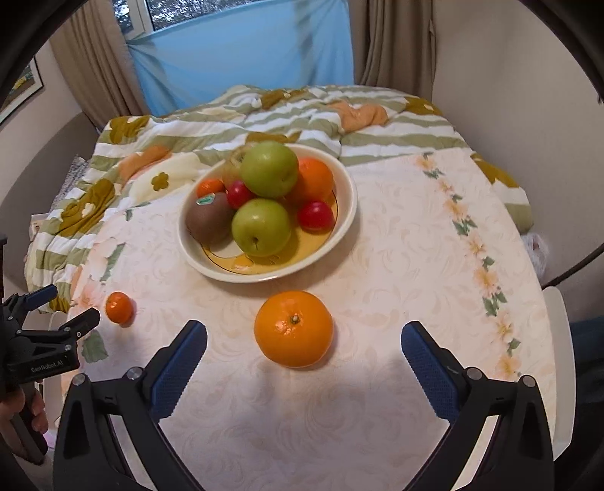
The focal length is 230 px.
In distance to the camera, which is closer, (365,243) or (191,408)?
(191,408)

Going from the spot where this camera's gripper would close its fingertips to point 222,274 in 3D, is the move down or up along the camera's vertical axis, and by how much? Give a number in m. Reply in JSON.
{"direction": "up", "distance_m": 0.022}

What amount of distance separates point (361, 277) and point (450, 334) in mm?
104

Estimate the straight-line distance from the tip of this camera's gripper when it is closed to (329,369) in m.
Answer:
0.072

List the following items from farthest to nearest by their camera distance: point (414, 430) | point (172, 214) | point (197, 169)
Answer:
point (197, 169) → point (172, 214) → point (414, 430)

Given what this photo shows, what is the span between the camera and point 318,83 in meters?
1.132

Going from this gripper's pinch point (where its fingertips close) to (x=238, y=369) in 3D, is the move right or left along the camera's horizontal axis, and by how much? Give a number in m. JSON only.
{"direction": "left", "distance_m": 0.057}

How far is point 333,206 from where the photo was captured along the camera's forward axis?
0.252 m

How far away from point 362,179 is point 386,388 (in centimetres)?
24.4

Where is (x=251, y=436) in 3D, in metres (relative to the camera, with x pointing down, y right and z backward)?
(0.147, -0.042, -0.145)

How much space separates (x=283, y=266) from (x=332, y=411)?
0.451 feet

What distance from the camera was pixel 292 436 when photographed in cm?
14.4

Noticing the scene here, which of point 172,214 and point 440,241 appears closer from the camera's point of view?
point 440,241

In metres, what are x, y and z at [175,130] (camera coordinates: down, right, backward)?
(-0.484, -0.485, -0.687)

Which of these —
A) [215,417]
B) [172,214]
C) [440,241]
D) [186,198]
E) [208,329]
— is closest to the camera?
[215,417]

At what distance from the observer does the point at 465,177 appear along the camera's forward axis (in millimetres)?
267

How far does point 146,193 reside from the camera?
59.9 cm

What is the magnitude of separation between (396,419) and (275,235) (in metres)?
0.187

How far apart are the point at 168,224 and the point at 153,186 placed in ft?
1.549

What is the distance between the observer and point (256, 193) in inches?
7.92

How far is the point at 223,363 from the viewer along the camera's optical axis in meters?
0.181

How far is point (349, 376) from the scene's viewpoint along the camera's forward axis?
0.549ft

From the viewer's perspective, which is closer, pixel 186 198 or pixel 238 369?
pixel 238 369

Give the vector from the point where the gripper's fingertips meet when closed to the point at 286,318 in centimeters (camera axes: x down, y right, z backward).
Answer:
(0.4, -1.2, -2.2)

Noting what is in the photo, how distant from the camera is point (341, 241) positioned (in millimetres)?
235

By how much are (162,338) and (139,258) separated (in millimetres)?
125

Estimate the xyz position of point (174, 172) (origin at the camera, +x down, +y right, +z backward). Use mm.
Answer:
(-270, -406, -616)
